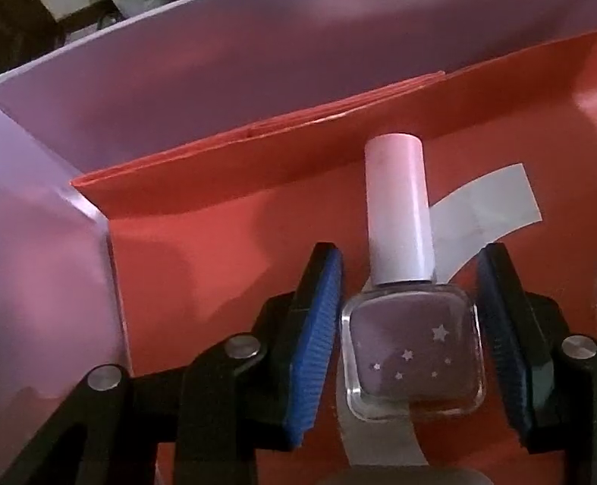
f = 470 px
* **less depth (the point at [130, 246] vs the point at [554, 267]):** the point at [554, 267]
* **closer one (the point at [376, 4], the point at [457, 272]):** the point at [376, 4]
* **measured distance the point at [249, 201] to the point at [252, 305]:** 32 mm
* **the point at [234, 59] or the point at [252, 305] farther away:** the point at [252, 305]
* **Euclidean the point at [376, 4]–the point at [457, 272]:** 78 mm
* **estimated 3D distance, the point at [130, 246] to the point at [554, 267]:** 134 mm
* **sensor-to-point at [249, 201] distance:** 146 mm
